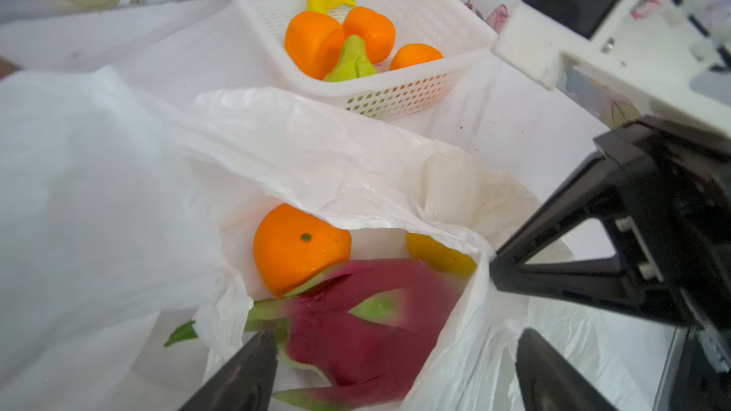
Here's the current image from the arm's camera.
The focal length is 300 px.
Could you work out how far sideways the hand needs to shift to line up with the orange at 367,24? Measure in cm. -> 3.5 to the left
How far forward along the gripper's axis does the orange at 367,24 sit relative to the gripper's fingertips? Measure in cm. -> 38.7
In the wrist camera, up or down from the end effector centerline, how far is the orange at 367,24? Measure in cm. -> 8.3 up
Say whether the pink-red dragon fruit is left of the gripper. -> yes
How far does the hand have to reach forward to get level with the pink-red dragon fruit? Measure in cm. -> 5.6
